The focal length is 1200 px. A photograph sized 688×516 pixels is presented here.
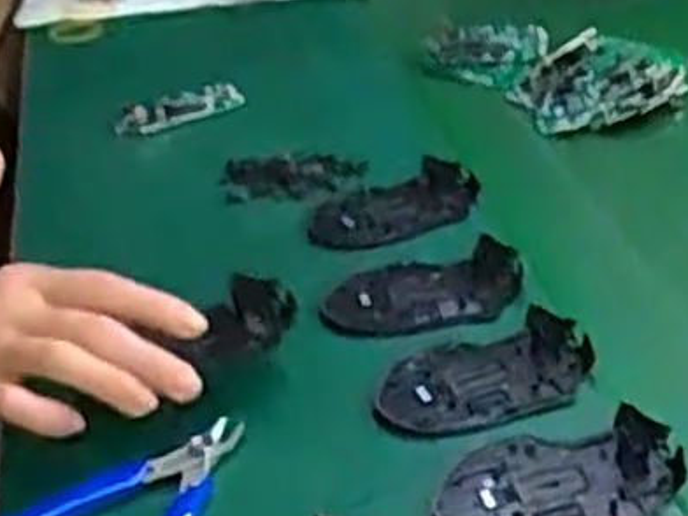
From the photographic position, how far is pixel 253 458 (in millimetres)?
600

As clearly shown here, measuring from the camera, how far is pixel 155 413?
0.59 metres

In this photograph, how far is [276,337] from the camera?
0.64m

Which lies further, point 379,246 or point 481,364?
point 379,246

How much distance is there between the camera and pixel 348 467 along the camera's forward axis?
0.58m

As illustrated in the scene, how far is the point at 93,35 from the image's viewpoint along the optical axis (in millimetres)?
1119

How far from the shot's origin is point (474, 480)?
1.831ft

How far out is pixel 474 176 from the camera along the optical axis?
0.81 m

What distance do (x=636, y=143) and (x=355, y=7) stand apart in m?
0.37

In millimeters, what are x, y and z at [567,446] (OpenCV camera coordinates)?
(108, 91, 572)

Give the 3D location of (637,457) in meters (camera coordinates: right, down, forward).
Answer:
(0.139, 0.094, 0.555)

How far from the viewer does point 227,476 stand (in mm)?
592

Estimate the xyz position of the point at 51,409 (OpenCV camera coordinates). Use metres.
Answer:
(-0.132, 0.070, 0.578)

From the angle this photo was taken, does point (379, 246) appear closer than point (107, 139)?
Yes

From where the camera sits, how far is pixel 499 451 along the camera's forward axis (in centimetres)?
57.0

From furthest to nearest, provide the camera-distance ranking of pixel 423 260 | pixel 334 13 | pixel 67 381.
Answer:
1. pixel 334 13
2. pixel 423 260
3. pixel 67 381

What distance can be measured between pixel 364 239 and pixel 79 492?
0.28m

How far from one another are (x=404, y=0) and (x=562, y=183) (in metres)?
0.41

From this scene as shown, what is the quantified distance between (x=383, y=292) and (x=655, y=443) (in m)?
0.20

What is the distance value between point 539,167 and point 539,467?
33.6 centimetres

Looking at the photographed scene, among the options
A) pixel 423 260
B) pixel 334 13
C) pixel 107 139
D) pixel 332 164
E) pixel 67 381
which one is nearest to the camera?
pixel 67 381

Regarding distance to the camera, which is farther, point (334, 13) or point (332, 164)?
point (334, 13)

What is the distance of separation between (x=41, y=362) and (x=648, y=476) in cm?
28.3
